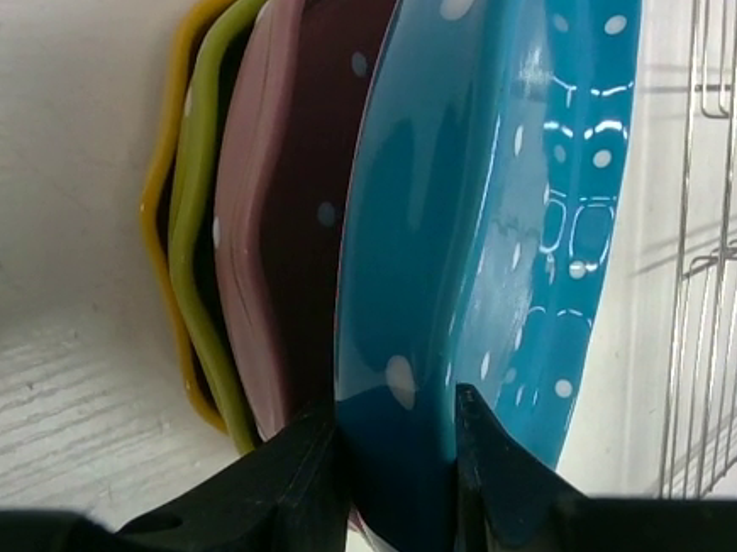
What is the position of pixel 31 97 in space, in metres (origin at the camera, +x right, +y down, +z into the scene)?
(-0.079, -0.042, 0.164)

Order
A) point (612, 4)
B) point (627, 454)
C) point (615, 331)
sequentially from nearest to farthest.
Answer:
point (612, 4)
point (615, 331)
point (627, 454)

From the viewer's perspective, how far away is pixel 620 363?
393 mm

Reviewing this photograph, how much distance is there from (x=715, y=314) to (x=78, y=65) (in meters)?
0.456

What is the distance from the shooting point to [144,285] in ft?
0.617

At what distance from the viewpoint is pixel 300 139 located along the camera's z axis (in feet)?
0.450

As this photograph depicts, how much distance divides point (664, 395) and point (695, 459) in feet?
0.330

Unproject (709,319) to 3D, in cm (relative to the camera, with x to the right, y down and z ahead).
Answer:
(25.7, 3.2, 47.8)

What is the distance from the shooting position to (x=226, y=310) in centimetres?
14.3

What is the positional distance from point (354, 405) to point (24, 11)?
121 millimetres

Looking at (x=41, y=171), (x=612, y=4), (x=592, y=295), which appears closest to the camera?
(x=41, y=171)

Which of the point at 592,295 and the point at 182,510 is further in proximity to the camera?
the point at 592,295

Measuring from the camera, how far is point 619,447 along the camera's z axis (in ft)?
1.344

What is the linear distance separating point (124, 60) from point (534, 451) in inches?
6.97

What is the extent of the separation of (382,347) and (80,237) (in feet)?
0.331

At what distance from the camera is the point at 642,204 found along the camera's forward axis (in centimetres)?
38.0

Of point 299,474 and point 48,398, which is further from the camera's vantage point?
point 48,398

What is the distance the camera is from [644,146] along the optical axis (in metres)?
0.371

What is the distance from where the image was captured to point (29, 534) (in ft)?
0.112

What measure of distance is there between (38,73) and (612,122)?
178 mm

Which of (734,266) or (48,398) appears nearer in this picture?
(48,398)

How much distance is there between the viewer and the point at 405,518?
11.8 centimetres

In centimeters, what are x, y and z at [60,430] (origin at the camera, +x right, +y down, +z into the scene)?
(-8.1, 4.1, 17.8)
